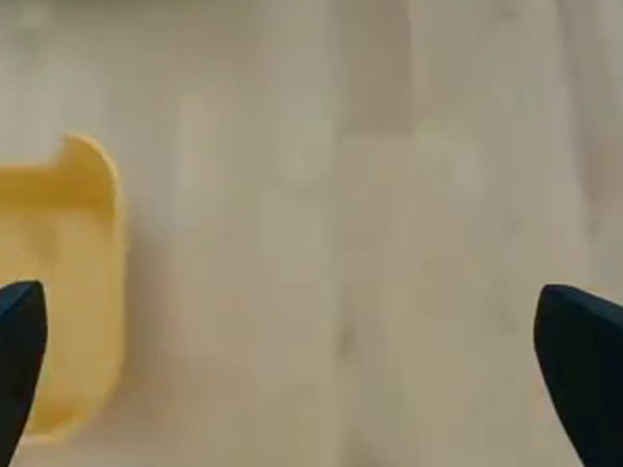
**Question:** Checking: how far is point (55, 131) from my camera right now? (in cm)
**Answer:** 39.5 cm

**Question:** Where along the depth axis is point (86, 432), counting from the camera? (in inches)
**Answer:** 13.7 in

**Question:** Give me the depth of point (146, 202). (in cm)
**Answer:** 38.8 cm

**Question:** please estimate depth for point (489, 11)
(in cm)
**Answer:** 44.6 cm

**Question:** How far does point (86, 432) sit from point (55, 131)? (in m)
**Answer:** 0.180 m

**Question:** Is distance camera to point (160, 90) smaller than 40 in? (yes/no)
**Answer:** yes

